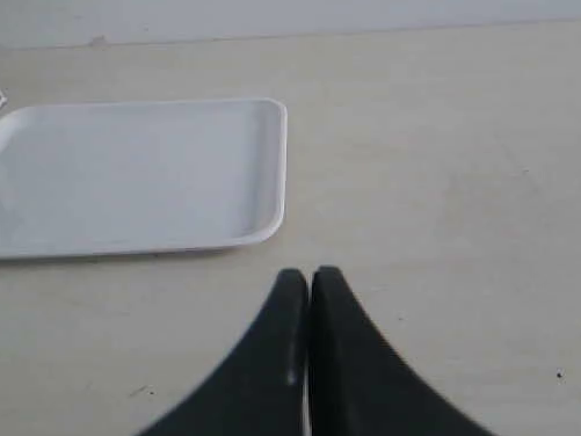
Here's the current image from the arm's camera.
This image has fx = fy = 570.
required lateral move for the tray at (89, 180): Left
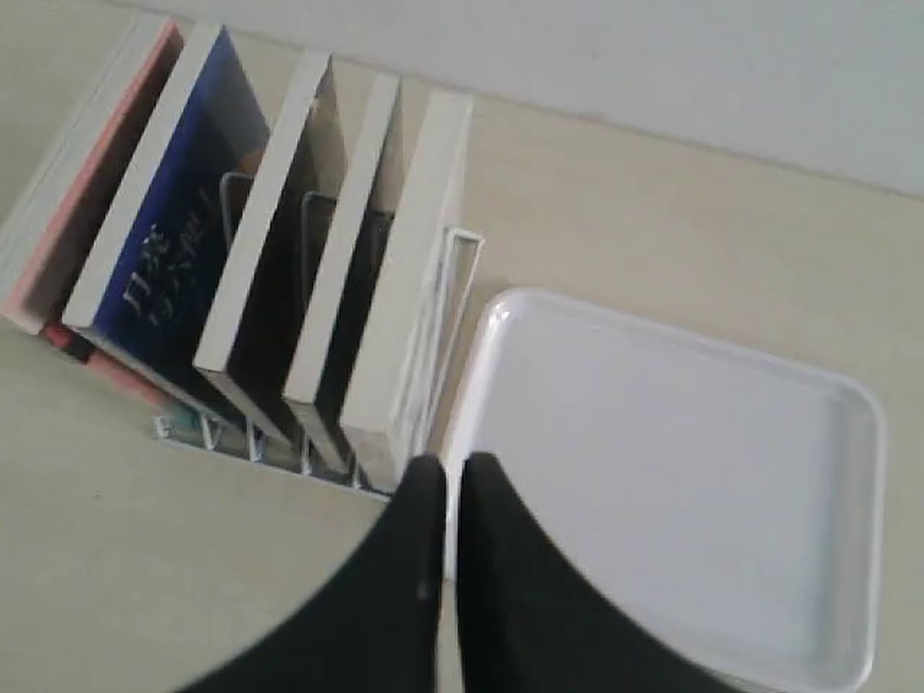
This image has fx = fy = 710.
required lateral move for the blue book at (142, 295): Left
